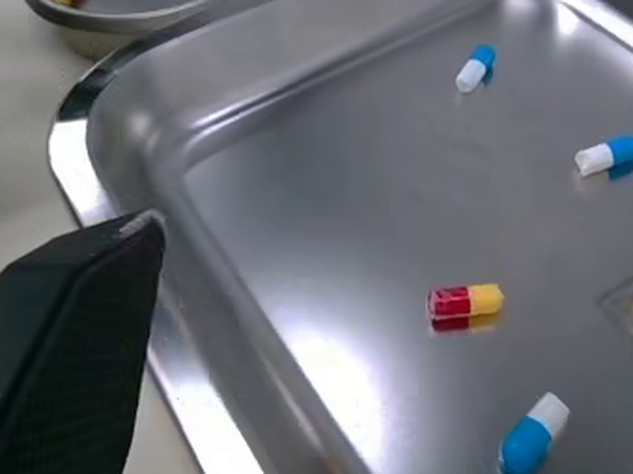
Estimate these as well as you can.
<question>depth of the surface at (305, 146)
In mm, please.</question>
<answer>231 millimeters</answer>
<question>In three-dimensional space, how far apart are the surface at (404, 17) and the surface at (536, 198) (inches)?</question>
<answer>3.5 inches</answer>
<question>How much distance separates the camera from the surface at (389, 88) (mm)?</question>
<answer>244 millimeters</answer>
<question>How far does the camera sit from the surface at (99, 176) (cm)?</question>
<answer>19.8 centimeters</answer>
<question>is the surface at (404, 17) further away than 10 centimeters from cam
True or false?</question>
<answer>true</answer>
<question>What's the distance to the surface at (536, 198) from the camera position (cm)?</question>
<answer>21.0 centimeters</answer>
